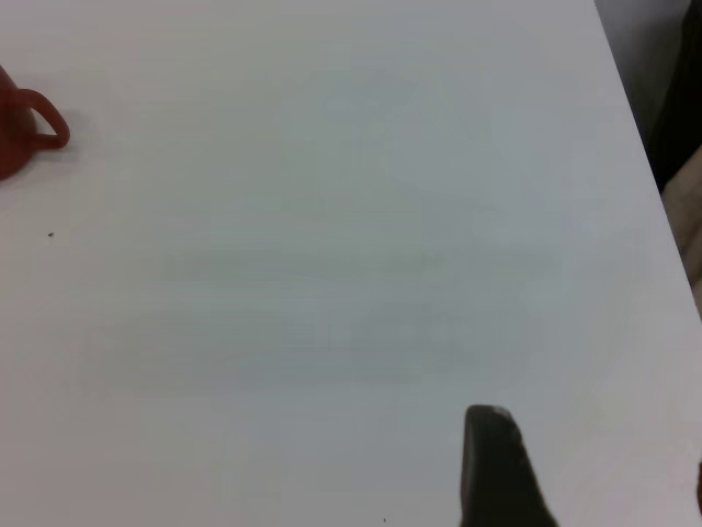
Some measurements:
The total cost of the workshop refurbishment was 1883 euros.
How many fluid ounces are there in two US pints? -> There are 32 US fluid ounces in two US pints.
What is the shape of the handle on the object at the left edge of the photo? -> The handle is a curved loop.
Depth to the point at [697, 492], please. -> 41.4 cm
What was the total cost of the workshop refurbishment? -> 1883 euros
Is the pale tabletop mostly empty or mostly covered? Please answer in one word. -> Empty
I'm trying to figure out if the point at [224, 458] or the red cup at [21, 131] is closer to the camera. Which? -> the point at [224, 458]
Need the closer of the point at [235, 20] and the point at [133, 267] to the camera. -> the point at [133, 267]
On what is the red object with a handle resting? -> On the white table
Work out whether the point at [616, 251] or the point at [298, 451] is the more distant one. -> the point at [616, 251]
